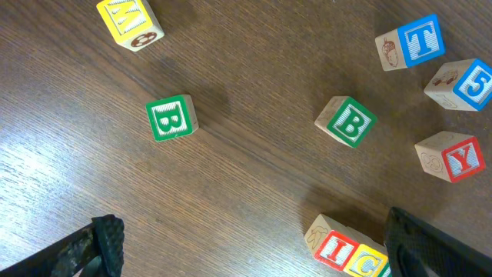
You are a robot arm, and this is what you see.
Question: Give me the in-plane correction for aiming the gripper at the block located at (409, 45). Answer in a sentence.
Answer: For the TCP to aim directly at the block located at (409, 45), the required in-plane correction is 4.8 inches right and 2.1 inches up.

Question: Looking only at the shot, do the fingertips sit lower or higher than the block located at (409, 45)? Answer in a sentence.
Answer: The fingertips are lower in the shot.

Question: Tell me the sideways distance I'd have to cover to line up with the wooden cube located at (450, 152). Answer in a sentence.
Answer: The left-right offset of the wooden cube located at (450, 152) with respect to the end effector is 6.5 inches right.

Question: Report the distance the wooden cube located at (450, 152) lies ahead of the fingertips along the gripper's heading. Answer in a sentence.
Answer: Looking down the gripper's axis, the fingertips are behind the wooden cube located at (450, 152) by 4.1 inches.

